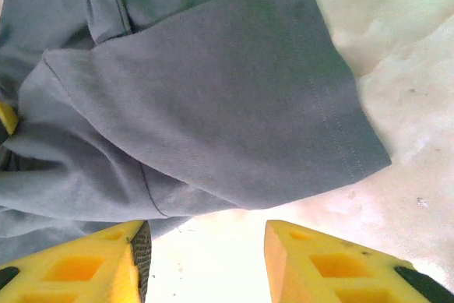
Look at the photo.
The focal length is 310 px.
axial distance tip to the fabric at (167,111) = 10.5 centimeters
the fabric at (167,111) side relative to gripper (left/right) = left
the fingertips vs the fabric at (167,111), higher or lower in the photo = lower
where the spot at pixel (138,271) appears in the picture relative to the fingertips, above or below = below
